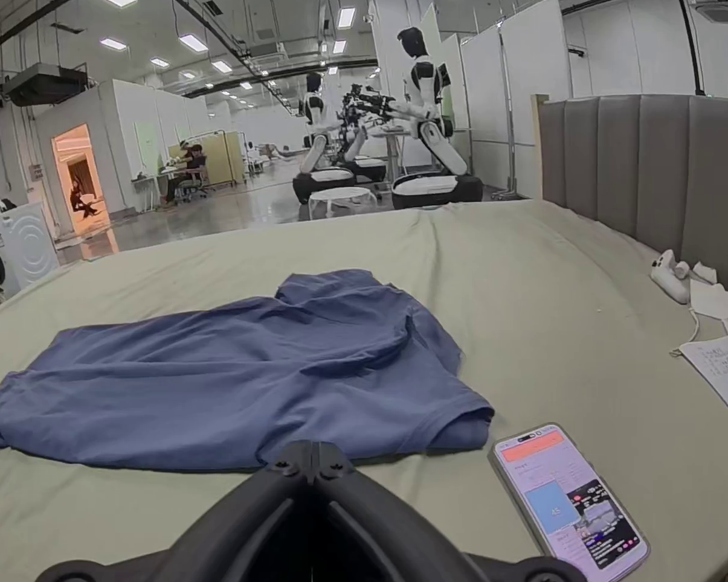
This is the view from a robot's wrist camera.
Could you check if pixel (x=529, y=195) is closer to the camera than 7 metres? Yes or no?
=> yes
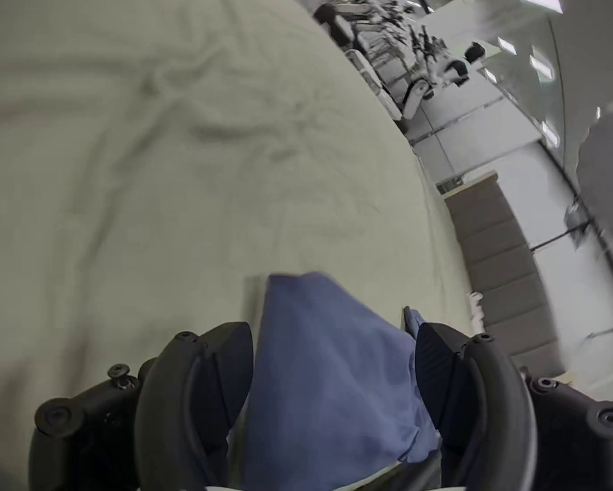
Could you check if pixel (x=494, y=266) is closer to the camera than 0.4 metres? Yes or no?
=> no
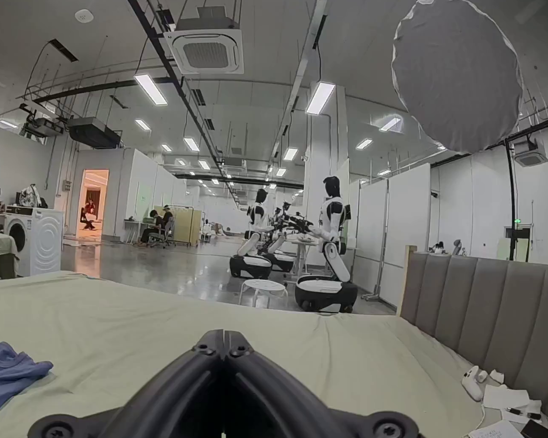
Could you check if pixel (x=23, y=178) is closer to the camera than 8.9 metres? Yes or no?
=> yes
